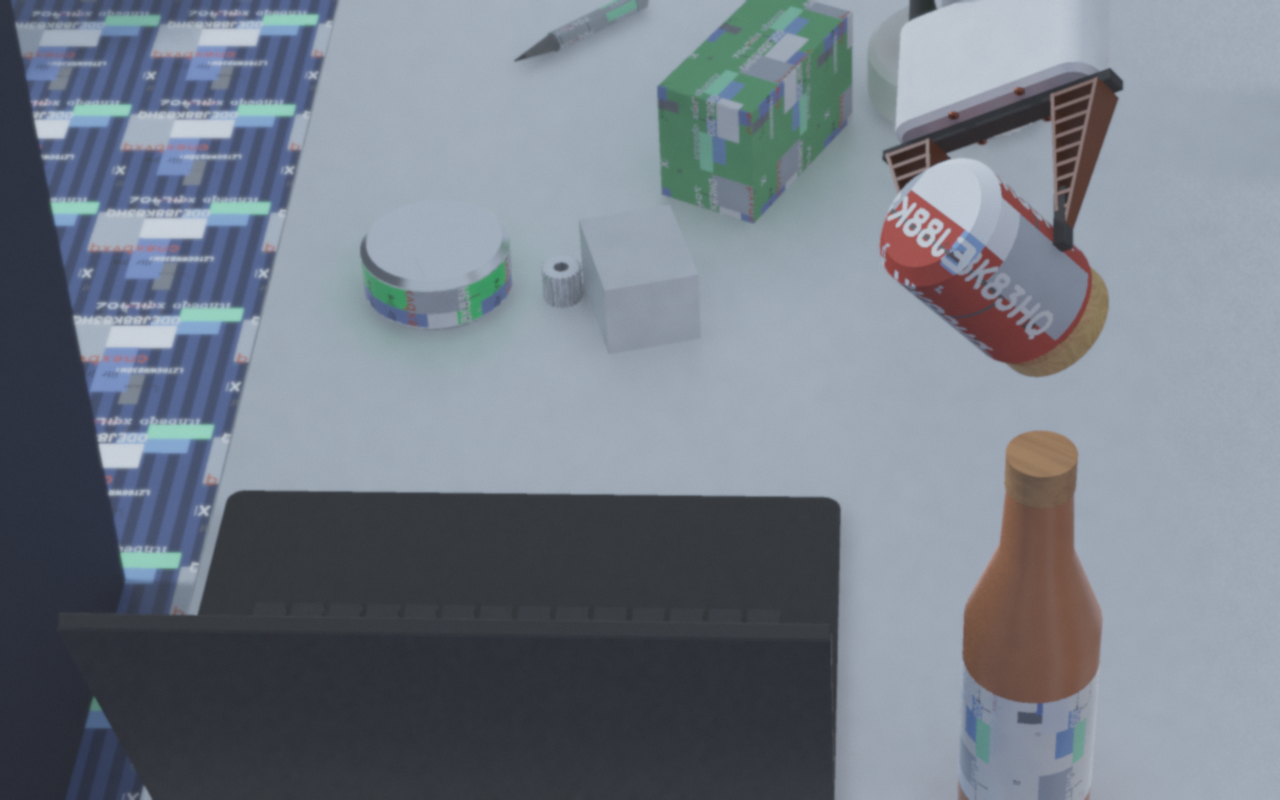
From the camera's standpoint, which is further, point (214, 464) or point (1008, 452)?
point (214, 464)

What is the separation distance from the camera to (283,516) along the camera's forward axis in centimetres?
160.8

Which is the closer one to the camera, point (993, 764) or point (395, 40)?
point (993, 764)

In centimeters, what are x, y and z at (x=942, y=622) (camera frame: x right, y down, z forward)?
(15.1, 11.1, 154.4)

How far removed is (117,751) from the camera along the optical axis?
2.526m

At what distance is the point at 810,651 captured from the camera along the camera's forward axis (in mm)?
1274

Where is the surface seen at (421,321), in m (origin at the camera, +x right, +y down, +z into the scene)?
(-0.122, -0.044, 1.736)

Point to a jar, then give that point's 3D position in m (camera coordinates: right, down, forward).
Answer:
(993, 268), at (0.146, -0.054, 1.278)

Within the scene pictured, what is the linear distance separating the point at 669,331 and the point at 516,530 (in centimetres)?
18.4

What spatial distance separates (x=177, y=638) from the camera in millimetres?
1291

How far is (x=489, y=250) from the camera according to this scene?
1.741m

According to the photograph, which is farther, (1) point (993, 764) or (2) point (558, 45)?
(2) point (558, 45)

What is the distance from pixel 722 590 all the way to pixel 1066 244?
328 mm

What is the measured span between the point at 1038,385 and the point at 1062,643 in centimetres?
38.3

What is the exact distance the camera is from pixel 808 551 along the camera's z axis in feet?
5.154

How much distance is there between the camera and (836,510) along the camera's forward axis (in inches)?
62.76

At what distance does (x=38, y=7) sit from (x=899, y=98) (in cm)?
219.6

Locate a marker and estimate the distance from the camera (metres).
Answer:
(584, 26), 1.962 metres

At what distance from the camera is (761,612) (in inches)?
60.47
